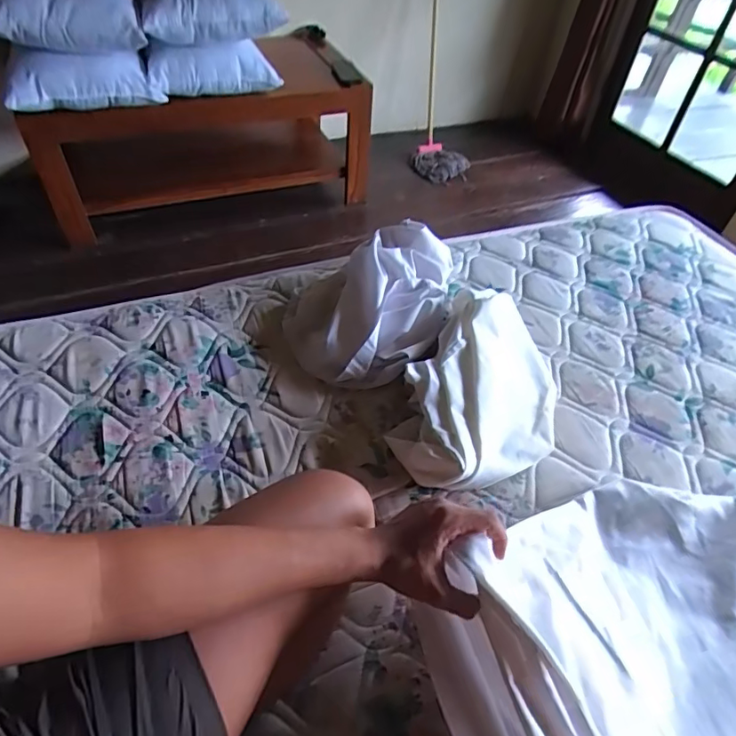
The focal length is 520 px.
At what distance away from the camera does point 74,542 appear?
373 mm

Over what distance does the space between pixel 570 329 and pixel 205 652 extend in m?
0.797

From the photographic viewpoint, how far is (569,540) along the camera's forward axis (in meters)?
0.630

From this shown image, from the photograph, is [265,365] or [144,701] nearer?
[144,701]

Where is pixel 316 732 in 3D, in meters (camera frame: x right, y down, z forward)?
(-0.053, 0.375, 0.538)

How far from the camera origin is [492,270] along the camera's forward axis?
1.084 m

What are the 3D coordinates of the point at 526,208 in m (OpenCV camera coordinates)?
(0.746, -0.750, 2.458)

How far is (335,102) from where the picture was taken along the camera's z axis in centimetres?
202.4

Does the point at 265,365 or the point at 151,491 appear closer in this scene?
the point at 151,491

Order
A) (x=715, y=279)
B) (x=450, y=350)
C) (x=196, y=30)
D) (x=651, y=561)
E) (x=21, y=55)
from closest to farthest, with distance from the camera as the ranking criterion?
(x=651, y=561), (x=450, y=350), (x=715, y=279), (x=21, y=55), (x=196, y=30)

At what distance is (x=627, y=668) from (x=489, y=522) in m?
0.213

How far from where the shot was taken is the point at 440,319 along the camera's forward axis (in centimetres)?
89.6

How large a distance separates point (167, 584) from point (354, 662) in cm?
27.4

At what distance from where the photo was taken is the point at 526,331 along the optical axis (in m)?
0.922

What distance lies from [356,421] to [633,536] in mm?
395

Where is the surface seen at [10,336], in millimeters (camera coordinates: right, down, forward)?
(-572, -50, 837)

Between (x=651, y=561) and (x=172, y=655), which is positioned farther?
(x=651, y=561)

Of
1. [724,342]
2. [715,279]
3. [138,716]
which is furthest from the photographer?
[715,279]

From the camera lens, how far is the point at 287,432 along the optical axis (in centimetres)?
76.5

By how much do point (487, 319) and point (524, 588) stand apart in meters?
0.434

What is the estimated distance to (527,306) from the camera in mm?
1009

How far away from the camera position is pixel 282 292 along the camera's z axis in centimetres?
96.6

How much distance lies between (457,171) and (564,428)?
2.087 meters
